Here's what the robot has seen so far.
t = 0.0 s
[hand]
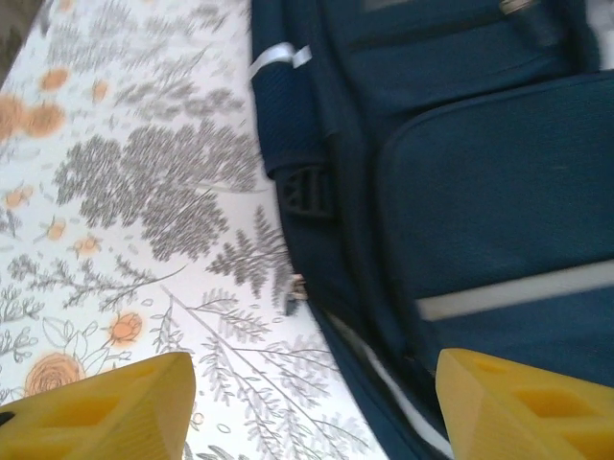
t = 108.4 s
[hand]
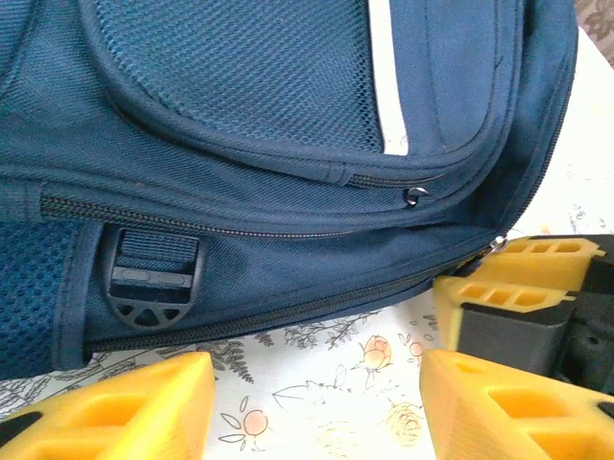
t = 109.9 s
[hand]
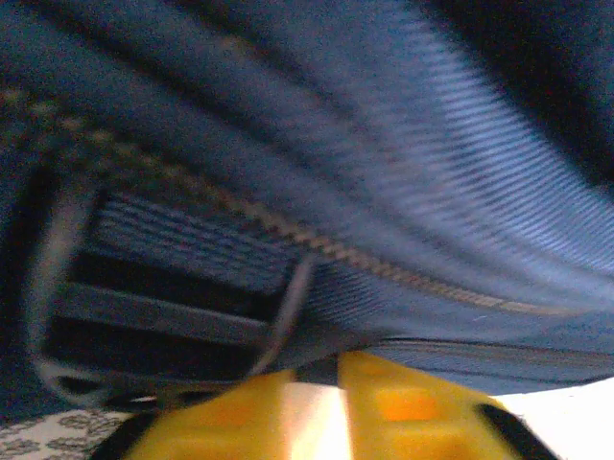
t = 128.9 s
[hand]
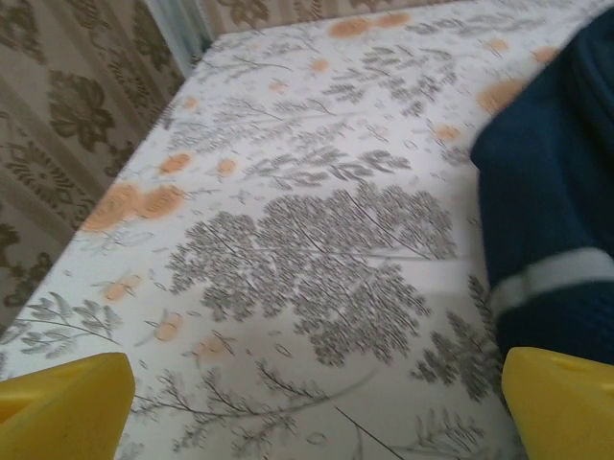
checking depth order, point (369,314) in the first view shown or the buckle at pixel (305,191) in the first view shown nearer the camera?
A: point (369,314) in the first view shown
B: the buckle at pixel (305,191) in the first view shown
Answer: A
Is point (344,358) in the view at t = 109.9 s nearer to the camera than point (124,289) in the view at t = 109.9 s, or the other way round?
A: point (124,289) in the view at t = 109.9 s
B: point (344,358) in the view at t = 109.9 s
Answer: A
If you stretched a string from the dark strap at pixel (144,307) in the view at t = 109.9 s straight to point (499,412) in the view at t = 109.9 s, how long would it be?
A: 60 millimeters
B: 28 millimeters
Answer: A
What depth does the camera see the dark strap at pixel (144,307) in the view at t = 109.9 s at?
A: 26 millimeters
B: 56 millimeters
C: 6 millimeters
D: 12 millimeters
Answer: B
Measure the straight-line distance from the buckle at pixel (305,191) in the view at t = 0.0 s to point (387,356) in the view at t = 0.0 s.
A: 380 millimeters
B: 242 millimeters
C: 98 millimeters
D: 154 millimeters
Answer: C
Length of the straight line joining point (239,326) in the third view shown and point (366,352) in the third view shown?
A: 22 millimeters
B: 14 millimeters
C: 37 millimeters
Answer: C
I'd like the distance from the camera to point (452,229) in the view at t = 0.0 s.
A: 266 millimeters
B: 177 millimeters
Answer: B
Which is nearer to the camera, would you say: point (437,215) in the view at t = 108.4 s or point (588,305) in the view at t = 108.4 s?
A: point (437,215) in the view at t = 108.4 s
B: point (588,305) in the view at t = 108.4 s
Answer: B
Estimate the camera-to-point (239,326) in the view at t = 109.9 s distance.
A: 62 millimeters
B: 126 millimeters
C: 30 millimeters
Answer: A
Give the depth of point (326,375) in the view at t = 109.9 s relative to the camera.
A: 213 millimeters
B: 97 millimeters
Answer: B
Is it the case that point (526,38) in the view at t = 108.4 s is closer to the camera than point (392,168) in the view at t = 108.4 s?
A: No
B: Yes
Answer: A
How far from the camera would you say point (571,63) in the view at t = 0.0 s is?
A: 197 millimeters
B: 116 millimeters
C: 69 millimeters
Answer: A
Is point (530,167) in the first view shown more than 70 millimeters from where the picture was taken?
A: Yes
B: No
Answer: A
